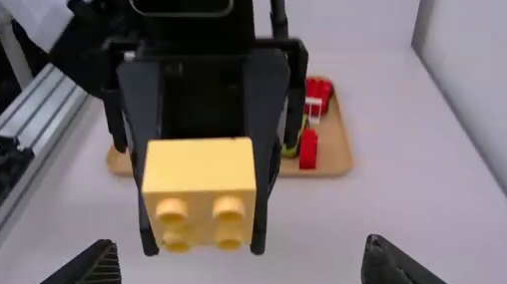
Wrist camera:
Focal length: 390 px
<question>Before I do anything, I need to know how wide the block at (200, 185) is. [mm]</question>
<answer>The width of the block at (200, 185) is 31 millimeters.</answer>
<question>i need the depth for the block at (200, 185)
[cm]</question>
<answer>The block at (200, 185) has a depth from the camera of 10.8 centimeters.</answer>
